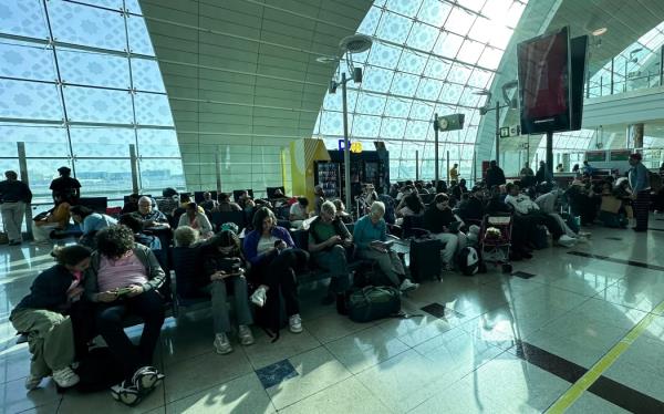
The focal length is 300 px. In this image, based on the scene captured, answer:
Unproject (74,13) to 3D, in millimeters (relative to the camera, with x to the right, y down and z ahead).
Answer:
(-8883, -6667, 10461)

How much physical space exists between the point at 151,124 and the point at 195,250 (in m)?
12.4

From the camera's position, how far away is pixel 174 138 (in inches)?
537

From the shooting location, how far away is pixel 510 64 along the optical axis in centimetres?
2094

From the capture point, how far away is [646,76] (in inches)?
535

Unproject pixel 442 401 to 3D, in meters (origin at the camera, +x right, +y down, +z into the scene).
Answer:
(0.73, 1.29, 2.01)

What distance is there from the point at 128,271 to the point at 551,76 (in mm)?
9324

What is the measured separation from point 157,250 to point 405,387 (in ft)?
8.94

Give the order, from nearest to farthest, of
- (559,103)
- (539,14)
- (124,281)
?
(124,281) < (559,103) < (539,14)

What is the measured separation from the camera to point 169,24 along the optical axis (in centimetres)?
1178

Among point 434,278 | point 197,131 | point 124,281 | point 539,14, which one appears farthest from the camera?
point 539,14

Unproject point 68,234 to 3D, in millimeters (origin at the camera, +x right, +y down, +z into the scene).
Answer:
(-5424, 557, 6227)

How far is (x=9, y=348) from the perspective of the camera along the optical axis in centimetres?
288

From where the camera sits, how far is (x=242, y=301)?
9.40 ft

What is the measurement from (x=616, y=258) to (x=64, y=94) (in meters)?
16.0

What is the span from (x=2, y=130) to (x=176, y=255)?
11842mm

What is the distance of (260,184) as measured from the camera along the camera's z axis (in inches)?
552

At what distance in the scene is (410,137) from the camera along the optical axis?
65.6 feet

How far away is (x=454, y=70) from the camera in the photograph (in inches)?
754

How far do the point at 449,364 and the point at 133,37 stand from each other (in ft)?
48.8

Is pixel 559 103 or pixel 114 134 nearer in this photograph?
pixel 559 103

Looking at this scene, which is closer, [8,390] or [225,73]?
[8,390]

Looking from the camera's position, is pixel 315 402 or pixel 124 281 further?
pixel 124 281
